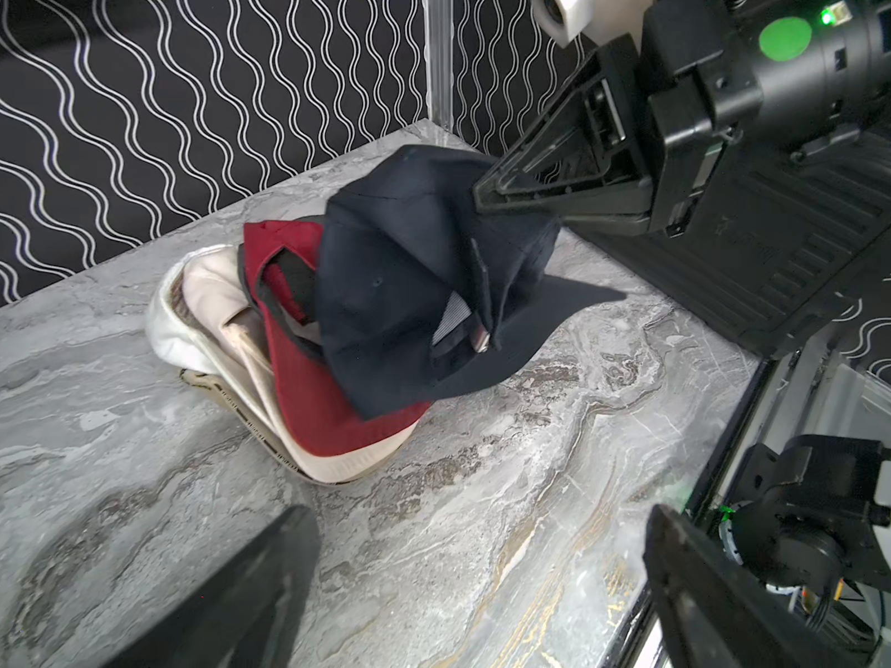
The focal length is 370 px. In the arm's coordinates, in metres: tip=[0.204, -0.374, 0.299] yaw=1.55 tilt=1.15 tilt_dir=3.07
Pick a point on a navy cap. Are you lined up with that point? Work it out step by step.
Navy cap: at (417, 271)
Where the gripper would land, going straight down: (450, 604)
Gap right in the picture ≈ -0.033 m
Gap up in the picture ≈ 0.143 m
Picture right, in the arm's axes = (cos(yaw), sin(yaw)) = (cos(1.55), sin(1.55)) = (0.021, 1.000)
Picture up, in the arm's axes = (-sin(yaw), cos(yaw)) = (-1.000, 0.021)
Move = gap right * picture right + gap up * picture up = -0.033 * (0.021, 1.000) + 0.143 * (-1.000, 0.021) = (-0.144, -0.030) m
Target = tip + move = (0.204, -0.374) + (-0.144, -0.030) = (0.060, -0.404) m
Distance to move = sqrt((-0.144)^2 + (-0.030)^2) = 0.147 m
Lined up (within 0.02 m)? 0.147 >= 0.02, so no
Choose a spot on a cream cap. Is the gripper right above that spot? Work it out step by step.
Cream cap: at (203, 301)
Where the gripper would land, going straight down: (450, 604)
Gap right in the picture ≈ -0.225 m
Gap up in the picture ≈ 0.192 m
Picture right, in the arm's axes = (cos(yaw), sin(yaw)) = (cos(1.55), sin(1.55)) = (0.021, 1.000)
Picture up, in the arm's axes = (-sin(yaw), cos(yaw)) = (-1.000, 0.021)
Move = gap right * picture right + gap up * picture up = -0.225 * (0.021, 1.000) + 0.192 * (-1.000, 0.021) = (-0.197, -0.221) m
Target = tip + move = (0.204, -0.374) + (-0.197, -0.221) = (0.007, -0.595) m
Distance to move = sqrt((-0.197)^2 + (-0.221)^2) = 0.296 m
Lined up (within 0.02 m)? 0.296 >= 0.02, so no
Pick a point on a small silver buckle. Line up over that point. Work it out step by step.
Small silver buckle: at (479, 343)
Where the gripper would land, going straight down: (450, 604)
Gap right in the picture ≈ 0.006 m
Gap up in the picture ≈ 0.104 m
Picture right, in the arm's axes = (cos(yaw), sin(yaw)) = (cos(1.55), sin(1.55)) = (0.021, 1.000)
Picture up, in the arm's axes = (-sin(yaw), cos(yaw)) = (-1.000, 0.021)
Move = gap right * picture right + gap up * picture up = 0.006 * (0.021, 1.000) + 0.104 * (-1.000, 0.021) = (-0.104, 0.008) m
Target = tip + move = (0.204, -0.374) + (-0.104, 0.008) = (0.100, -0.366) m
Distance to move = sqrt((-0.104)^2 + 0.008^2) = 0.104 m
Lined up already (within 0.02 m)? 0.104 >= 0.02, so no
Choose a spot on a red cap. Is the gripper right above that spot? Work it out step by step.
Red cap: at (312, 382)
Where the gripper would land, going straight down: (450, 604)
Gap right in the picture ≈ -0.119 m
Gap up in the picture ≈ 0.129 m
Picture right, in the arm's axes = (cos(yaw), sin(yaw)) = (cos(1.55), sin(1.55)) = (0.021, 1.000)
Picture up, in the arm's axes = (-sin(yaw), cos(yaw)) = (-1.000, 0.021)
Move = gap right * picture right + gap up * picture up = -0.119 * (0.021, 1.000) + 0.129 * (-1.000, 0.021) = (-0.131, -0.116) m
Target = tip + move = (0.204, -0.374) + (-0.131, -0.116) = (0.073, -0.490) m
Distance to move = sqrt((-0.131)^2 + (-0.116)^2) = 0.175 m
Lined up (within 0.02 m)? 0.175 >= 0.02, so no
